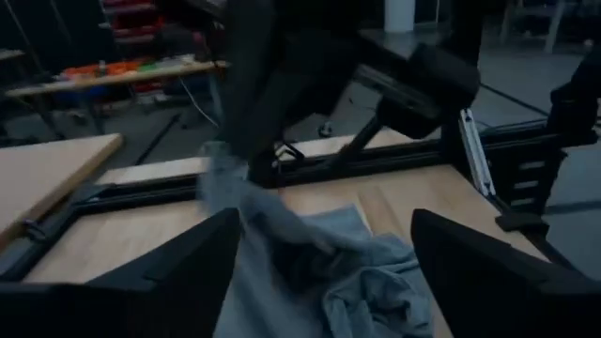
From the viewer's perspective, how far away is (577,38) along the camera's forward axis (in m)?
4.06

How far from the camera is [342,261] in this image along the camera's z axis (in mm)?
314

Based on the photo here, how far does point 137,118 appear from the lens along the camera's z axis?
3978 millimetres

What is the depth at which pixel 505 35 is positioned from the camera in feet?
15.44

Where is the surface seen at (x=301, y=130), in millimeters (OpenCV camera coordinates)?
(-8, -379, 2834)

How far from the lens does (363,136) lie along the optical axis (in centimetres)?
54.6

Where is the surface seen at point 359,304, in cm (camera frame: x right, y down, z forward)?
(5.6, 13.2, 30.0)

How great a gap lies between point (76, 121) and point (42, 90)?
1.65 meters

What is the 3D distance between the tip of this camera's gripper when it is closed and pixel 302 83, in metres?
0.07

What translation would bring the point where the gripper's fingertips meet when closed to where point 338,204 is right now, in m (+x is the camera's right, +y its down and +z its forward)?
(0.051, 0.036, 0.410)

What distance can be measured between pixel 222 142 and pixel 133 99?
4988mm

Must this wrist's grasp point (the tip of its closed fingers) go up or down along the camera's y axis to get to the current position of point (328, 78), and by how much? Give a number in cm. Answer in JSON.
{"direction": "up", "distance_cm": 6.6}

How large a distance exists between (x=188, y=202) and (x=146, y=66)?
2524mm

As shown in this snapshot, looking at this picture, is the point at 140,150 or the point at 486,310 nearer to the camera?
the point at 486,310

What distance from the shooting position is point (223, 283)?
0.302 ft

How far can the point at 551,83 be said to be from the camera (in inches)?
119.00

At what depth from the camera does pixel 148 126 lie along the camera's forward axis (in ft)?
12.02

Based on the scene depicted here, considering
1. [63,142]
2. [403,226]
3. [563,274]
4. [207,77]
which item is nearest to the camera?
[563,274]

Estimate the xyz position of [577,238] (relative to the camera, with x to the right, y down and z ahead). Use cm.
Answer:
(127.4, 31.1, 139.2)

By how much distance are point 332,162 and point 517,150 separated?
1.156 feet

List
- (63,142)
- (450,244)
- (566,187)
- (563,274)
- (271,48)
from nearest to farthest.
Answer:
(563,274) → (450,244) → (271,48) → (63,142) → (566,187)

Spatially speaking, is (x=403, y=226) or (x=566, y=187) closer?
(x=403, y=226)

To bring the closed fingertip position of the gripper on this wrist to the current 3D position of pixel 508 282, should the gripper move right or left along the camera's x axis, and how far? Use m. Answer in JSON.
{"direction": "right", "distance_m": 0.034}

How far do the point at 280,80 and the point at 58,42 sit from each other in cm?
463.0

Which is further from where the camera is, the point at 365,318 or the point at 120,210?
the point at 120,210

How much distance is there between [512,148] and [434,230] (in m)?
0.60

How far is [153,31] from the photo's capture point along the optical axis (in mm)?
3732
